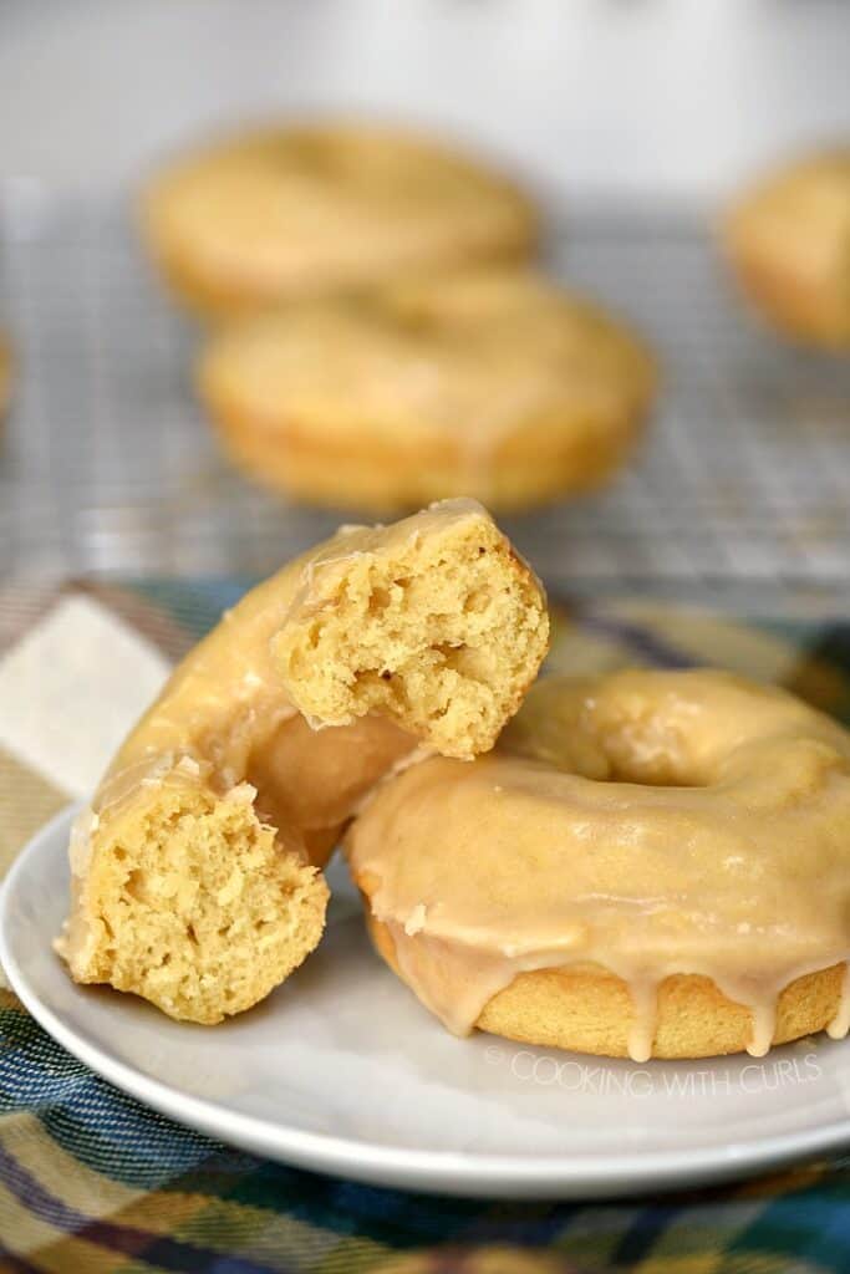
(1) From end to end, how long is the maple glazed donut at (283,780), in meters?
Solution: 0.08 meters
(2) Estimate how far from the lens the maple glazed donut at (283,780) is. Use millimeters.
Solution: 382 millimeters
